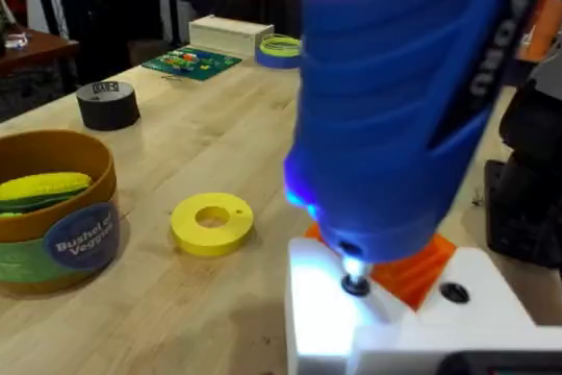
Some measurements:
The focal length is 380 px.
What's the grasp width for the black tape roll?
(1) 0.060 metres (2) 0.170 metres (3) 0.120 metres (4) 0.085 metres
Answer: 4
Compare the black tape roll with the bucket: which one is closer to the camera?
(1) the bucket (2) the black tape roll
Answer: 1
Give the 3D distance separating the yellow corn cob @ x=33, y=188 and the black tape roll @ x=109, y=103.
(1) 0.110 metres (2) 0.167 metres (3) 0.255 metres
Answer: 3
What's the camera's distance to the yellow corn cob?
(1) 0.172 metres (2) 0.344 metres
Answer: 2
